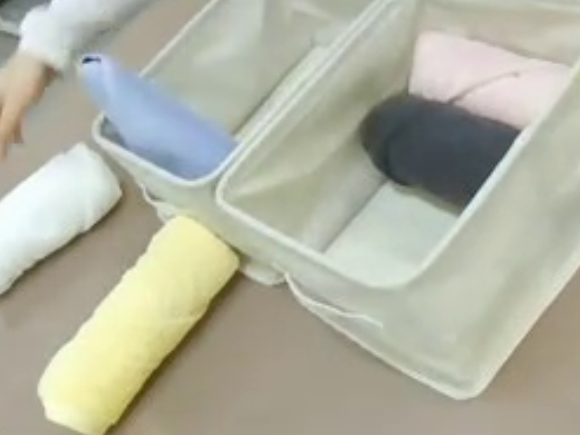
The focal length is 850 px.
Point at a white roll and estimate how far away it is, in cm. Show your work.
Pixel: (69, 196)
Opposite edges: (10, 191), (56, 251)
Apparent size = √((56 - 10)² + (251 - 191)²) = 76 px
True size ≈ 8.6 cm
Depth = focal length × true size / apparent size = 850 × 8.6 / 76 = 96.2 cm
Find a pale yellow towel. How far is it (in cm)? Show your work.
Pixel: (99, 372)
Opposite edges: (101, 302), (168, 356)
Apparent size = √((168 - 101)² + (356 - 302)²) = 86 px
True size ≈ 7.8 cm
Depth = focal length × true size / apparent size = 850 × 7.8 / 86 = 77.1 cm
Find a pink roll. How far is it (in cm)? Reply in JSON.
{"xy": [501, 85], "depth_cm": 67.5}
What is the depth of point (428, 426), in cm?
61.6
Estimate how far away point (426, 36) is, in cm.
73.7
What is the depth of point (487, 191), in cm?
52.6
